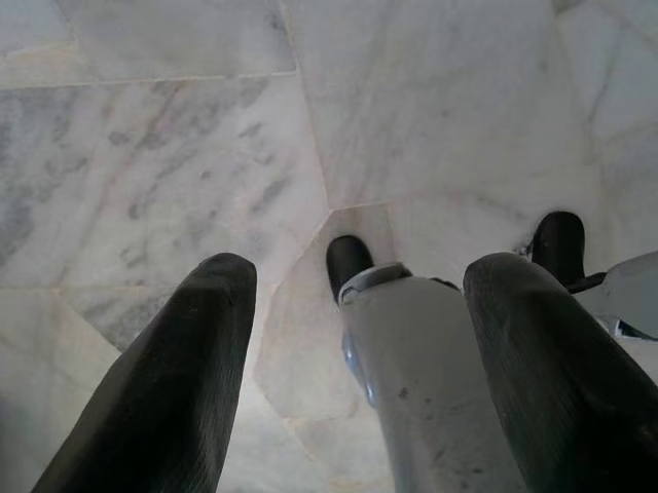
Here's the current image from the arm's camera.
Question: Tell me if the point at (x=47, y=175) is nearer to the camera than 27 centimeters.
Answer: no

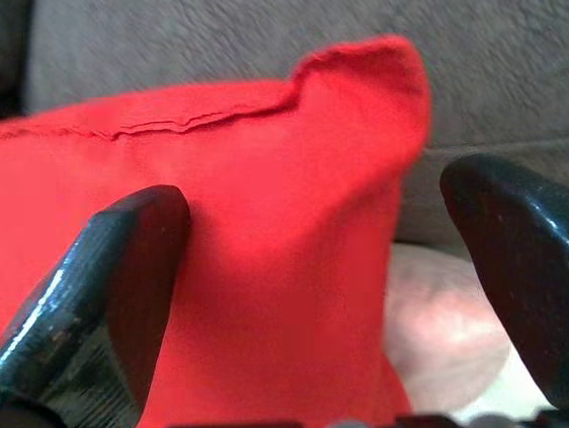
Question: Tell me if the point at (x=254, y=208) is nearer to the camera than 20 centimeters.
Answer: yes

